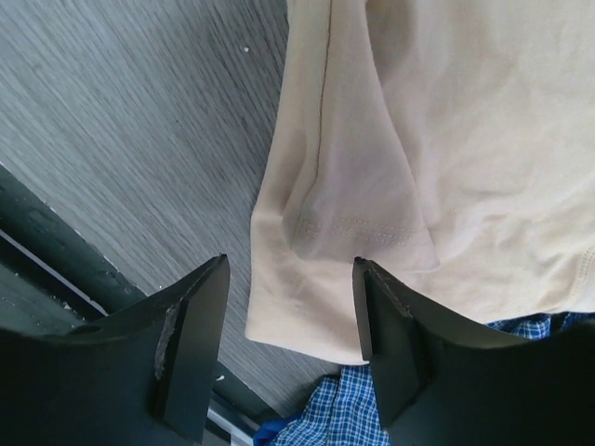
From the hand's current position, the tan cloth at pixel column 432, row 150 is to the right.
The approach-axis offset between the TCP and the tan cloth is five centimetres.
